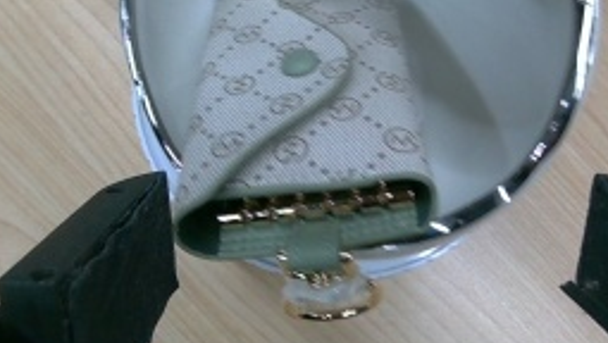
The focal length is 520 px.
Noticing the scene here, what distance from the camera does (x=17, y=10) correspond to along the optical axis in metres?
0.237

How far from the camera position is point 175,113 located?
16.1 cm

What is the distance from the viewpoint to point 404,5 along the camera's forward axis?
0.182m

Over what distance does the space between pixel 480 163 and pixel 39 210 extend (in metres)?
0.180

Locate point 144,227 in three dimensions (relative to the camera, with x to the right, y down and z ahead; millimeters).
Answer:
(-26, 9, 86)

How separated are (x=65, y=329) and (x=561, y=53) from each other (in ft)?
0.386

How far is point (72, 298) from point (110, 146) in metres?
0.172

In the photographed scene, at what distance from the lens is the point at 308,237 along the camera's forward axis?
0.127 m

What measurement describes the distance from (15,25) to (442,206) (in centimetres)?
20.8

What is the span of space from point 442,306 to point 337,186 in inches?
4.54

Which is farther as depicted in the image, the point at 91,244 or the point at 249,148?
the point at 249,148

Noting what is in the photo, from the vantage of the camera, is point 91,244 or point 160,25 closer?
point 91,244

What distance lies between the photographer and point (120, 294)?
77mm

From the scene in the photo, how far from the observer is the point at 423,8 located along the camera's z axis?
0.177 m

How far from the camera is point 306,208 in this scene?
0.128 meters

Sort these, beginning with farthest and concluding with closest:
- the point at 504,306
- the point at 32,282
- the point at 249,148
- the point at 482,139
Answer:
the point at 504,306 → the point at 482,139 → the point at 249,148 → the point at 32,282

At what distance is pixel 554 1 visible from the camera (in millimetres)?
123

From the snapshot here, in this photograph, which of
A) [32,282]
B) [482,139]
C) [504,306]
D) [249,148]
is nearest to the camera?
[32,282]

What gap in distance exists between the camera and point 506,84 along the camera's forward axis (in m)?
0.152

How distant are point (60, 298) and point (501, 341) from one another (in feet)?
0.621

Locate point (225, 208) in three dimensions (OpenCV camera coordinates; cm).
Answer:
(-2.0, 0.9, 13.3)

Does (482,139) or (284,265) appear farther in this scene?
(482,139)

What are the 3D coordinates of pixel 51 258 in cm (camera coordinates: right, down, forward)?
(-3.3, 1.1, 6.9)
